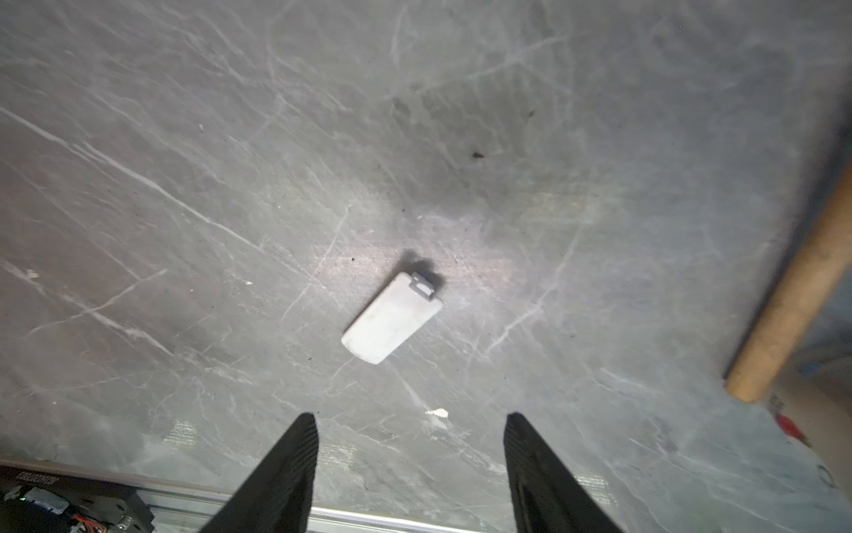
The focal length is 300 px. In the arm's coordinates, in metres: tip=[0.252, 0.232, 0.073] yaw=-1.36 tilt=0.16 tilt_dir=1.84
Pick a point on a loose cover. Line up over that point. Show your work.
Loose cover: at (392, 319)
Spot straight below the gripper: (430, 320)
Gap right in the picture ~ -0.019 m
Gap up in the picture ~ -0.002 m
Picture right, in the arm's axes = (cos(yaw), sin(yaw)) = (cos(-1.36), sin(-1.36)) = (0.209, -0.978)
Picture up, in the arm's axes = (-sin(yaw), cos(yaw)) = (0.978, 0.209)
Move = gap right * picture right + gap up * picture up = -0.019 * (0.209, -0.978) + (-0.002) * (0.978, 0.209) = (-0.006, 0.018) m
Target = tip + move = (0.252, 0.232) + (-0.006, 0.018) = (0.246, 0.250) m
Length of the move = sqrt((-0.006)**2 + 0.018**2) = 0.019 m
Lined up before moving (within 0.02 m)? 0.019 < 0.02, so yes
